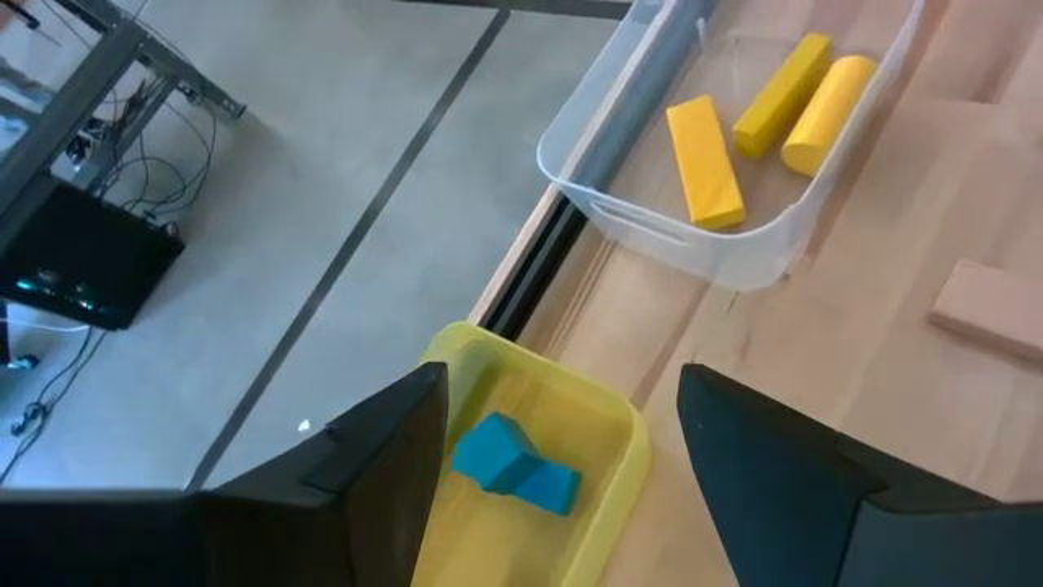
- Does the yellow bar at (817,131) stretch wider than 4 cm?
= No
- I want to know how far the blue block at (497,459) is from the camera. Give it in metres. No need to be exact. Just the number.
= 0.27
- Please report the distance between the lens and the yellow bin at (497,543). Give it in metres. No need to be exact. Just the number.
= 0.30
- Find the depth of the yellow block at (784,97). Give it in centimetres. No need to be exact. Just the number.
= 30
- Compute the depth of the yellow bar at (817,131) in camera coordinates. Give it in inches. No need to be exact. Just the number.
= 11
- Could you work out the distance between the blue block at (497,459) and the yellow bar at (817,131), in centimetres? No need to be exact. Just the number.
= 24
